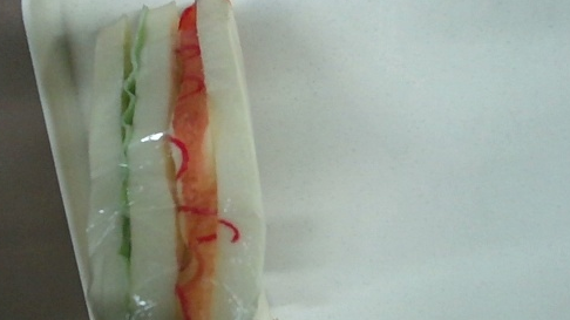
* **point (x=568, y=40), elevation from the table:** 0.0 cm
